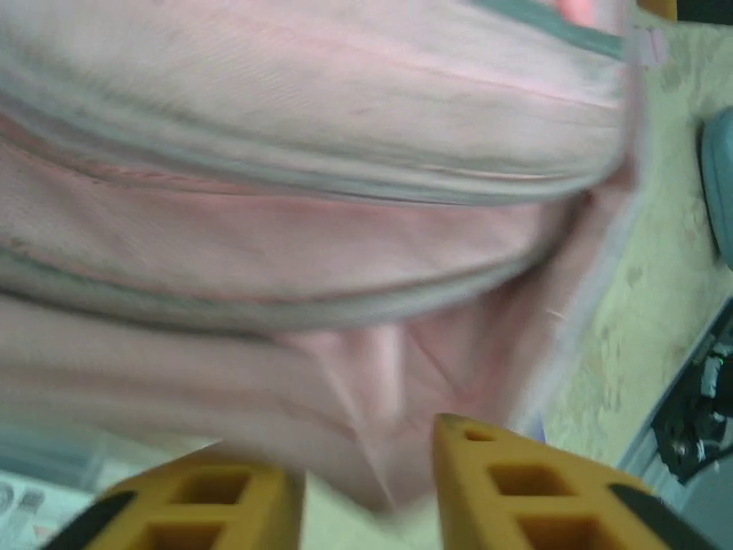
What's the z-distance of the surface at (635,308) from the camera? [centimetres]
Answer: 35.0 centimetres from the camera.
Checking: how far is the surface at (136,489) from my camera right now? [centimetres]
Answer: That's 6.5 centimetres.
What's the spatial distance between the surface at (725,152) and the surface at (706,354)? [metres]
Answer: 0.185 metres or so.
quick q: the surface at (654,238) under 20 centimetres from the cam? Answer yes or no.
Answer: no
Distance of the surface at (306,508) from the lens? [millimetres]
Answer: It's 196 millimetres away.
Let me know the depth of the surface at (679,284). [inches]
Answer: The depth is 15.5 inches.
